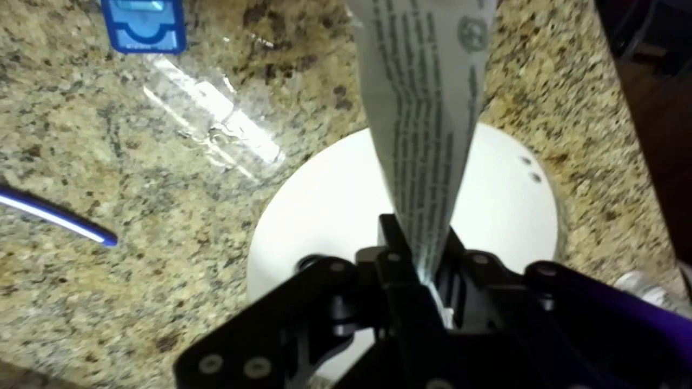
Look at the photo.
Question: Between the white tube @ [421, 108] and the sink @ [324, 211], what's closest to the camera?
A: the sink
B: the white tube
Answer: B

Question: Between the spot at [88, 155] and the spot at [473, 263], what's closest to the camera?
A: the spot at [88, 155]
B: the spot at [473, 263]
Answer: B

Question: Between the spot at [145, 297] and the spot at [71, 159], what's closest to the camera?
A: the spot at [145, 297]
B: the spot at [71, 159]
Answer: B

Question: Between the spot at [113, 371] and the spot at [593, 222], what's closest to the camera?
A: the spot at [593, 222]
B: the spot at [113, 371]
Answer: B

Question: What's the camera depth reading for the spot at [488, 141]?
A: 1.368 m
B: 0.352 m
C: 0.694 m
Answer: B

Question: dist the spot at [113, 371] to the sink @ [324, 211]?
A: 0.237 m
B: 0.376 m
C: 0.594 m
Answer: A

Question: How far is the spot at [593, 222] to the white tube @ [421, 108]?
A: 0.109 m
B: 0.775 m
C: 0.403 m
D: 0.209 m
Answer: C

